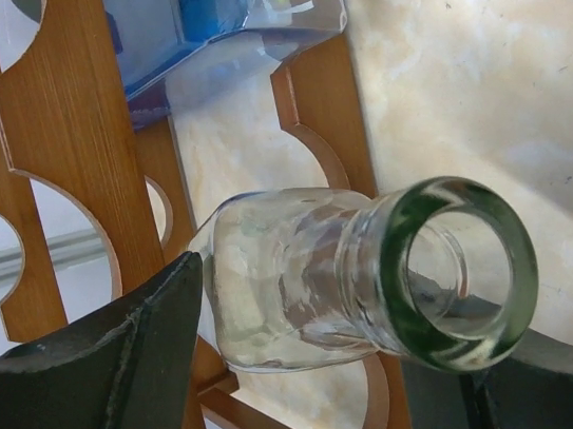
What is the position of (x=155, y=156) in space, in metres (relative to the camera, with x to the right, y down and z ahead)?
(-0.105, -0.047, 0.369)

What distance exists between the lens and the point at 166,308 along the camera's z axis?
0.104 m

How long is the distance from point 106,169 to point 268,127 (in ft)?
0.496

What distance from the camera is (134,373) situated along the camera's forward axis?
85mm

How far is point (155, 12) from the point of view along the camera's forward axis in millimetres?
177

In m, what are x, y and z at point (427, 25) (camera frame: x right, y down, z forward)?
(0.059, -0.078, 0.185)

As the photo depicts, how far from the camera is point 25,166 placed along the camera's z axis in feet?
0.442

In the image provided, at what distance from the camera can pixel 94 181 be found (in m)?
0.145

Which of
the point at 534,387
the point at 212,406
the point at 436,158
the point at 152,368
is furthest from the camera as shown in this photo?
the point at 212,406

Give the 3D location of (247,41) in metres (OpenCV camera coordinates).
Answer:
(-0.014, -0.063, 0.165)

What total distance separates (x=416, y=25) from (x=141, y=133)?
0.794 ft

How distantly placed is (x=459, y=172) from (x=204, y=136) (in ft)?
0.693

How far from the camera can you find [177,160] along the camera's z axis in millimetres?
385

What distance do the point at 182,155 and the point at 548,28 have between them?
0.292m

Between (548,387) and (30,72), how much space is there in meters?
0.149

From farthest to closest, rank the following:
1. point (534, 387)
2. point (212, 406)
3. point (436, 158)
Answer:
point (212, 406), point (436, 158), point (534, 387)

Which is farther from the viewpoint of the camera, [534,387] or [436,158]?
[436,158]

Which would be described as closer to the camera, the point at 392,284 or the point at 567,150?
the point at 392,284

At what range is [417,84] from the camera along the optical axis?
195 mm

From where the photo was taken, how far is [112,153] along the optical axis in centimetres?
14.8

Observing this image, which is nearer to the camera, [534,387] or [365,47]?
[534,387]

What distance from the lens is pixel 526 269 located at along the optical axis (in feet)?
0.250

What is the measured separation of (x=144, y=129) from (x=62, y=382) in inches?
12.81
